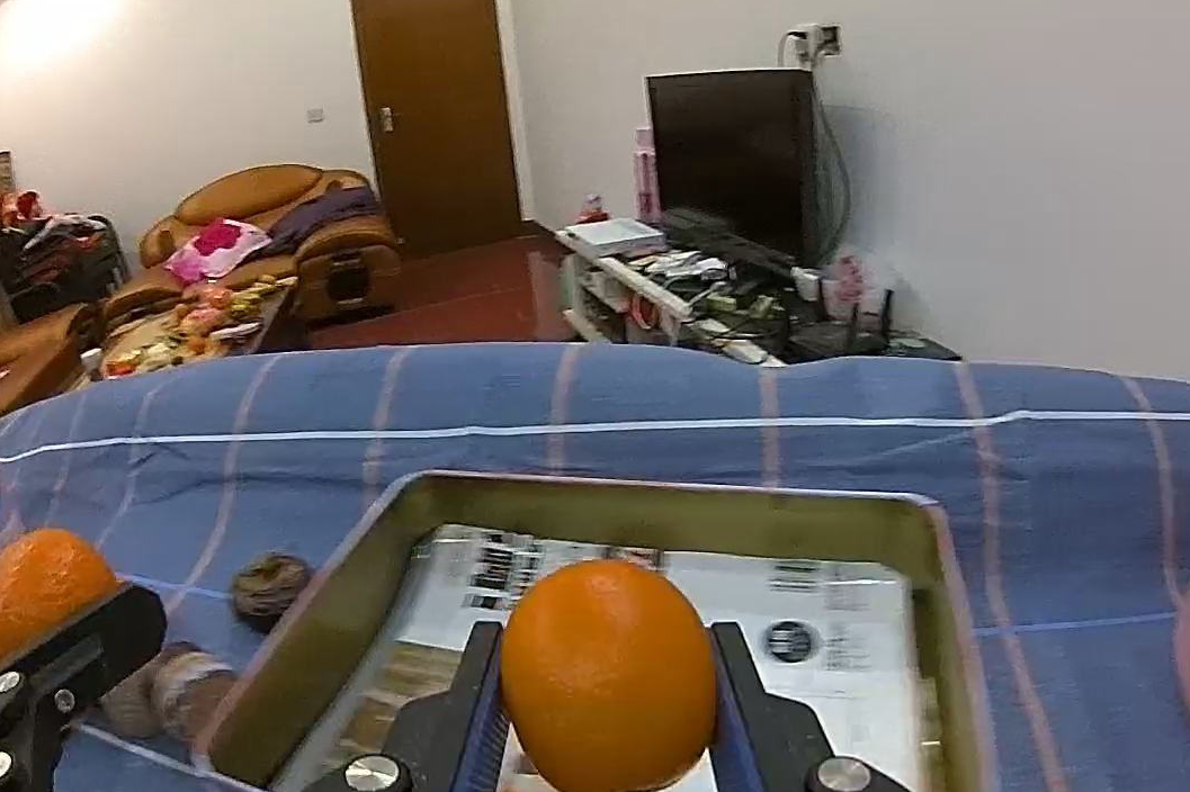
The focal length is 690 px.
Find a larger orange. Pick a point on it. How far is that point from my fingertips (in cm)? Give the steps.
Where the fingertips would meet: pixel (603, 654), depth ~ 12.9 cm
Larger orange: pixel (607, 676), depth ~ 9.4 cm
Forward = object depth - fingertip depth = 9.4 - 12.9 = -3.5 cm
Right of the fingertips ~ 0.0 cm
Down from the fingertips ~ -0.7 cm
Distance = sqrt(forward**2 + right**2 + down**2) = sqrt((-3.5)**2 + 0.0**2 + (-0.7)**2) = 3.6 cm
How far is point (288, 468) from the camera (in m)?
0.325
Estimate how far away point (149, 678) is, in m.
0.204
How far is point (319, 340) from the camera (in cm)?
306.2
